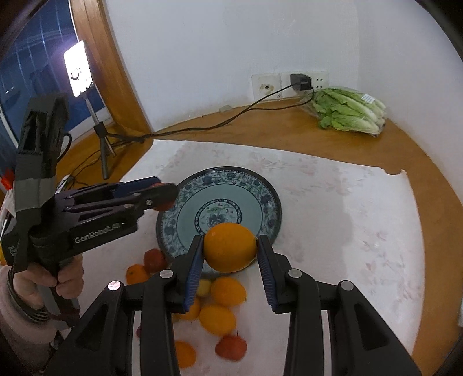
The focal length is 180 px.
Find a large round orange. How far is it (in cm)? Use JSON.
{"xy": [230, 248], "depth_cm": 10.1}
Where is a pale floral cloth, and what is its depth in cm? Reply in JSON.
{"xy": [347, 220], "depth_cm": 20.8}
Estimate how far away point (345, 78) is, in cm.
43.1
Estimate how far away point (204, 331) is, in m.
0.157
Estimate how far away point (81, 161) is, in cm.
47.0
